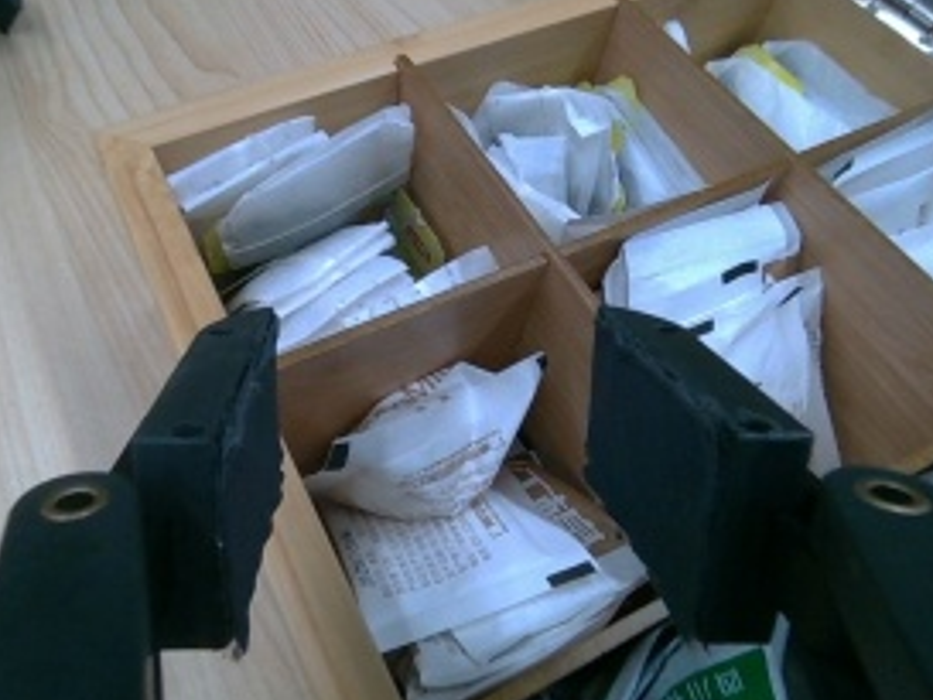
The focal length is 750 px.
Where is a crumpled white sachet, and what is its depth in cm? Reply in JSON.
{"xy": [418, 466], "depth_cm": 15.7}
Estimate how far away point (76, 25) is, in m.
0.32
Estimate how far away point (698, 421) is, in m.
0.07
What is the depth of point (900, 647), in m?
0.05
